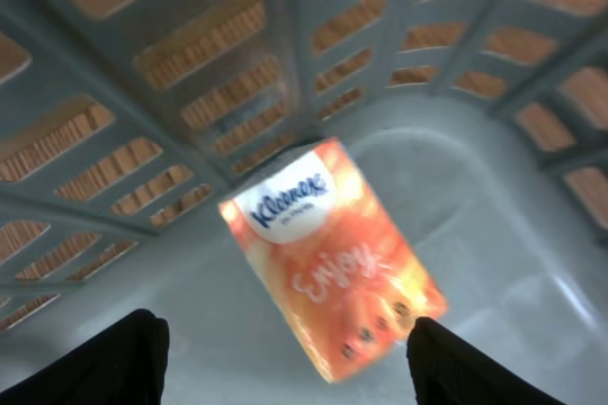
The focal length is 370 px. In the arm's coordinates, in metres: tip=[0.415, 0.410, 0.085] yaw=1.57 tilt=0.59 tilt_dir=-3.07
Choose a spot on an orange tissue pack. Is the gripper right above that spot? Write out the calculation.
Orange tissue pack: pixel (336, 264)
Where the gripper would land: (287, 313)
Error right in the picture ~ 0.016 m
Error up in the picture ~ 0.016 m
Picture right, in the arm's axes = (cos(yaw), sin(yaw)) = (cos(1.57), sin(1.57)) = (0.001, 1.000)
Picture up, in the arm's axes = (-sin(yaw), cos(yaw)) = (-1.000, 0.001)
Move = error right * picture right + error up * picture up = 0.016 * (0.001, 1.000) + 0.016 * (-1.000, 0.001) = (-0.016, 0.016) m
Target = tip + move = (0.415, 0.410) + (-0.016, 0.016) = (0.399, 0.426) m
Distance to move = sqrt((-0.016)**2 + 0.016**2) = 0.023 m
Lined up (within 0.02 m)? 0.023 >= 0.02, so no
